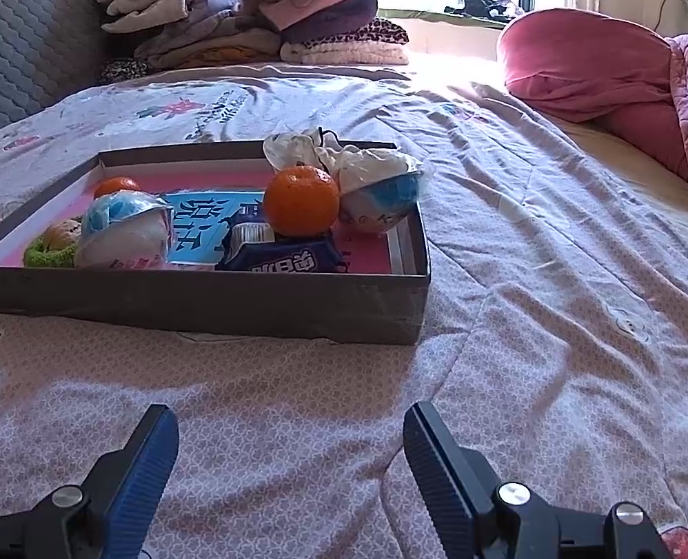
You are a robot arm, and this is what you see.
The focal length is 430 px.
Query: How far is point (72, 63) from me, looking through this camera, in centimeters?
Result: I'd say 97.0 cm.
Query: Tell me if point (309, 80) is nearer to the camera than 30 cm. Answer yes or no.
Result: No
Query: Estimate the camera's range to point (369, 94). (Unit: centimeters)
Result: Around 64.1 cm.
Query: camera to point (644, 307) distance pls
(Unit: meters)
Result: Around 0.225 m.
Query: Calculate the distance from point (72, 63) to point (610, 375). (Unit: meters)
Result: My estimate is 1.425 m.
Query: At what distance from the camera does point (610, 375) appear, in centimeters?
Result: About 17.7 cm.
